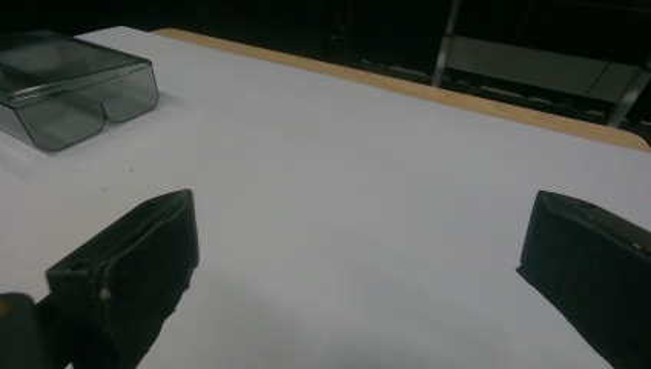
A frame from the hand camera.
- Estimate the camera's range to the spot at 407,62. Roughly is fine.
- 212 centimeters
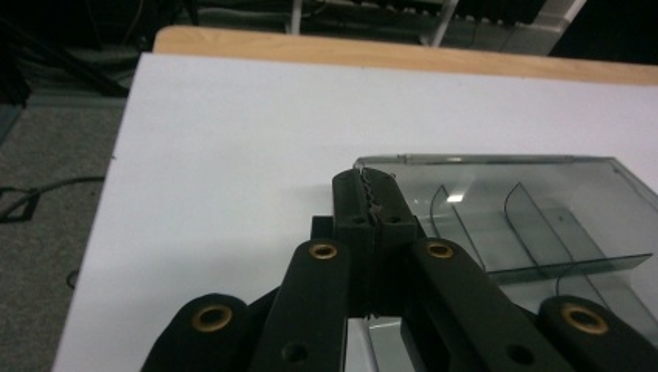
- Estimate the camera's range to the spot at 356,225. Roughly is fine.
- 8 centimeters
